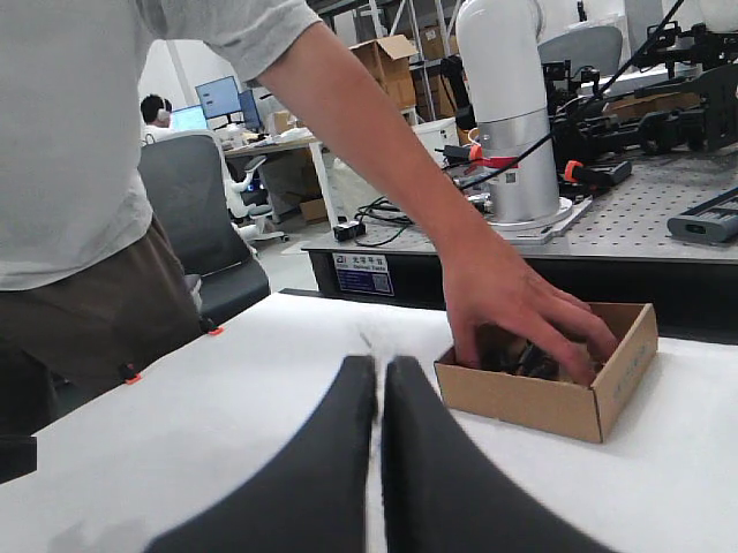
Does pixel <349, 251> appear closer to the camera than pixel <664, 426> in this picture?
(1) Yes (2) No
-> 2
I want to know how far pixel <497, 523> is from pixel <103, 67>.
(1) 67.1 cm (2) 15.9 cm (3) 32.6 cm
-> 1
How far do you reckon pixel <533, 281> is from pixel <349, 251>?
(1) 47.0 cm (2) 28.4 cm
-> 1
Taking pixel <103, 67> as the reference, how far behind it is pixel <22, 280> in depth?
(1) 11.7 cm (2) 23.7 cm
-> 1
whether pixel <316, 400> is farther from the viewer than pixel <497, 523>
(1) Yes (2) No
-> 1
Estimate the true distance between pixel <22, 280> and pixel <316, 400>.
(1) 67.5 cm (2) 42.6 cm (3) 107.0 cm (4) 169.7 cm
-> 2
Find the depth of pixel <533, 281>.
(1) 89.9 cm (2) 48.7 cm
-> 2
